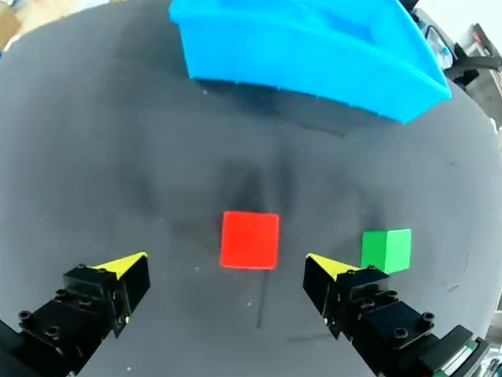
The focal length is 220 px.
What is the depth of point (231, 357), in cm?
11.6
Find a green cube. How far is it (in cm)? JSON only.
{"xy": [386, 248], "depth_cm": 11.0}
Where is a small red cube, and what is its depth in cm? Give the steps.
Location: (250, 234)
Opposite edges: (221, 239), (277, 242)
Span in the image = sqrt((277 - 221)**2 + (242 - 239)**2) = 56 px
Actual span ~ 3.0 cm
Depth = focal length * actual span / span in the image = 220 * 3.0 / 56 = 11.8 cm
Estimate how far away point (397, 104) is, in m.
0.14
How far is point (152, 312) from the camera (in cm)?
12.1
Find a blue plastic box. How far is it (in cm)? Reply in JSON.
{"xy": [268, 18], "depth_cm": 9.5}
